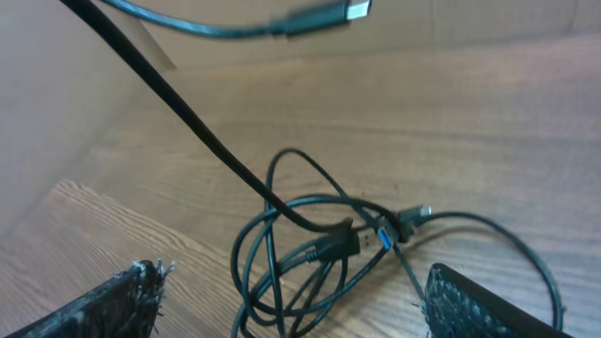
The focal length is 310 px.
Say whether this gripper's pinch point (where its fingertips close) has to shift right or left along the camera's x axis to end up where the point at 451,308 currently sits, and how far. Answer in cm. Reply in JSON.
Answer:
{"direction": "right", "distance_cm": 4.2}

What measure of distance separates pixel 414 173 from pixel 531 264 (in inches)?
4.91

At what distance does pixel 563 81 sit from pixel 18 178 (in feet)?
3.137

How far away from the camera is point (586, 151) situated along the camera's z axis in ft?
0.846

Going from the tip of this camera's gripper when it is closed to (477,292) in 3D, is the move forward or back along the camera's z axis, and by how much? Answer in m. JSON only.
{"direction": "back", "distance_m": 0.021}

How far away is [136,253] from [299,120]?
0.984ft

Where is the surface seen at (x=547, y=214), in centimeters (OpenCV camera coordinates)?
(20.0, 3.8, 24.2)

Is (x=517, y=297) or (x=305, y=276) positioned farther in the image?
(x=305, y=276)

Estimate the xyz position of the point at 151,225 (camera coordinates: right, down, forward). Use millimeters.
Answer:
(-218, 87, 452)

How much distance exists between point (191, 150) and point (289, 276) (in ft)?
1.056

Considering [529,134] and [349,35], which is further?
[349,35]

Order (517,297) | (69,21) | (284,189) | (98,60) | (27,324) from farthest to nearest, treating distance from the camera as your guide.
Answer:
(98,60)
(69,21)
(27,324)
(284,189)
(517,297)

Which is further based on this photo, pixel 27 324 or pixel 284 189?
pixel 27 324

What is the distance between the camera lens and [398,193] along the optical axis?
0.310 m

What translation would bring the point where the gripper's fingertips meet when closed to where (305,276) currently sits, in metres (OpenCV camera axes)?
(0.008, 0.072, 0.203)

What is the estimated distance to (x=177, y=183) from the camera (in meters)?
0.492

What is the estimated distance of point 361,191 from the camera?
33.2 centimetres

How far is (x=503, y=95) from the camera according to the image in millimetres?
328

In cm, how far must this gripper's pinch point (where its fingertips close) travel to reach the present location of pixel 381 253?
18.6

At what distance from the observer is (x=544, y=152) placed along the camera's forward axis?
0.894 ft

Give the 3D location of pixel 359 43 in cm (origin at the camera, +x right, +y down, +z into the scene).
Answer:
(9.9, -20.1, 49.2)

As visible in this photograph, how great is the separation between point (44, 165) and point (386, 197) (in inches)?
30.38

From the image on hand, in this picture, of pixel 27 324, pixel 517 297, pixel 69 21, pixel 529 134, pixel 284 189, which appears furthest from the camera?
pixel 69 21

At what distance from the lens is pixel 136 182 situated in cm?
54.9

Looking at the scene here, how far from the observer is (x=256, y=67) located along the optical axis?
2.059 ft

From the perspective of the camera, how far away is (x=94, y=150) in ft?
2.393

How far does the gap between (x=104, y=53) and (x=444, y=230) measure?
0.843m
